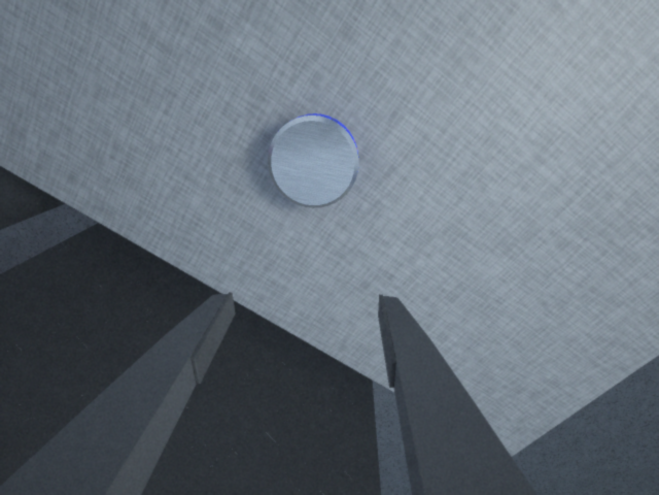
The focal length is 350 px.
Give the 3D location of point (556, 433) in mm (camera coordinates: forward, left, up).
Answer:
(1372, -894, -732)

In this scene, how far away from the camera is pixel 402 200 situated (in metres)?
0.365

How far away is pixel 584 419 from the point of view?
1.333 meters

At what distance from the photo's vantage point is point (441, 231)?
377mm

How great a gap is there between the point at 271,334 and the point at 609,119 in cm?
78.6

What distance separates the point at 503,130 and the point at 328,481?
67.7 cm

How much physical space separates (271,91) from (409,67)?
129 millimetres

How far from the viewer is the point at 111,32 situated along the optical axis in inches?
12.44

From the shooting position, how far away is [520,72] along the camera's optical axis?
0.312 meters

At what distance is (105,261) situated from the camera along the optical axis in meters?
0.765

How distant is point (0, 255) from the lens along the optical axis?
3.842ft

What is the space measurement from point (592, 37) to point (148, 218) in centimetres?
46.0

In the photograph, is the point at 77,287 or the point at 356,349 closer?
the point at 356,349

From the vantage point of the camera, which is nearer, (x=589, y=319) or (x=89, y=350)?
(x=589, y=319)

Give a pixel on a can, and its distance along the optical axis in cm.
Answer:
[313,161], 31.9 cm

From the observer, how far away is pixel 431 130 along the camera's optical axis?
0.336 meters

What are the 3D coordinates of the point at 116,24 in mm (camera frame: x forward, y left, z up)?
(313, 191, 200)

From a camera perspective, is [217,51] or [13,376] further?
[13,376]
